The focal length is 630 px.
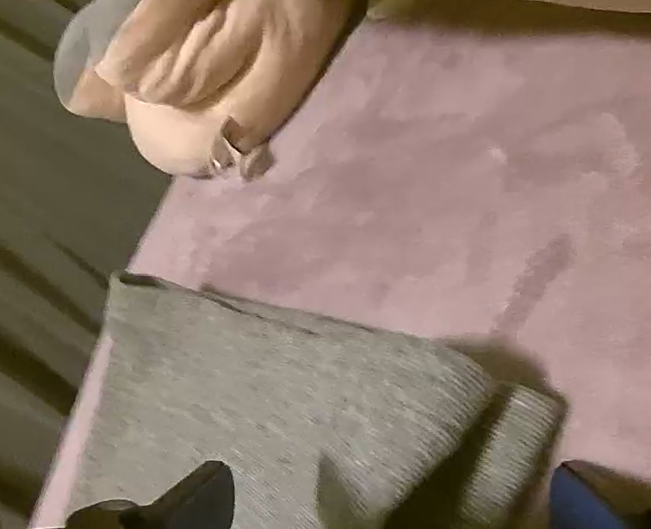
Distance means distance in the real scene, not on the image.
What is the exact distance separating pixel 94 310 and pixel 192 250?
0.886 meters

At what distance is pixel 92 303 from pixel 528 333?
1168 mm

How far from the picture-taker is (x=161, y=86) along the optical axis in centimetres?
36.7

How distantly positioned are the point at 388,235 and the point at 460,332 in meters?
0.069

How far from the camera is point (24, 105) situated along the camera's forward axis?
1.157m

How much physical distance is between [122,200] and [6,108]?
310 mm

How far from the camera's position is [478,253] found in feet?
0.716

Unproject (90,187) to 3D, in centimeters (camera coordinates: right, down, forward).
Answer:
(-47.0, -15.9, 122.8)

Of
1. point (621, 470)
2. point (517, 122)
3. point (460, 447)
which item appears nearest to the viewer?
point (621, 470)

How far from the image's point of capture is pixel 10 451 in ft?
3.603

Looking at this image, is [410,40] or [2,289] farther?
[2,289]

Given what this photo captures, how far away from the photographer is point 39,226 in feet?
3.850

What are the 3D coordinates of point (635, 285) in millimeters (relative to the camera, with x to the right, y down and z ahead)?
(85, 5, 163)

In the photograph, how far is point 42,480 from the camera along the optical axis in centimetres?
112.5

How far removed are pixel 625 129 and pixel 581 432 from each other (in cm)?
10.2

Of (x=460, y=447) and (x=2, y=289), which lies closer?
(x=460, y=447)

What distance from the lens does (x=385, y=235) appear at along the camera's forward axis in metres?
0.264

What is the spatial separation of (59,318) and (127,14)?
3.199 ft

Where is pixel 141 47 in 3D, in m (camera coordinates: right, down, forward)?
(-0.107, -0.125, 0.348)

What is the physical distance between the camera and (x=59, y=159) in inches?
47.01

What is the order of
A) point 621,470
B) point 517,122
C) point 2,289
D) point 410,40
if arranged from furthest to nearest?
point 2,289 → point 410,40 → point 517,122 → point 621,470

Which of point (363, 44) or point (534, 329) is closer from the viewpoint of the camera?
point (534, 329)

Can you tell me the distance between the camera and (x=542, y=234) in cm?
20.0
